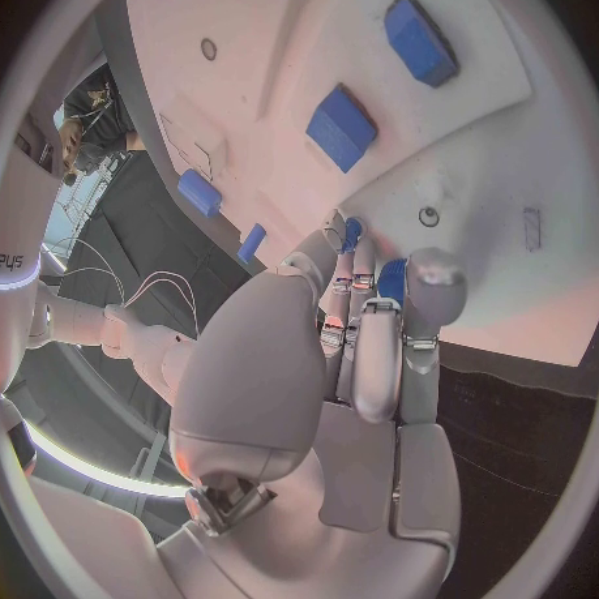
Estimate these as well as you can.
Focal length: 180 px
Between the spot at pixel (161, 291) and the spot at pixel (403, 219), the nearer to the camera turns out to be the spot at pixel (403, 219).
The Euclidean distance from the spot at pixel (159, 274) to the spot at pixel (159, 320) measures 10.7 in.
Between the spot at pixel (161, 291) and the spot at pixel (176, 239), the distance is 13.6 in.
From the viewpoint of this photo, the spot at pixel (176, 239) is 45.8 in away.
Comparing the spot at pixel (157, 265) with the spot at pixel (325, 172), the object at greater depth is the spot at pixel (157, 265).
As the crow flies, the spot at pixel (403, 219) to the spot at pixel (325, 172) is 1.9 in.
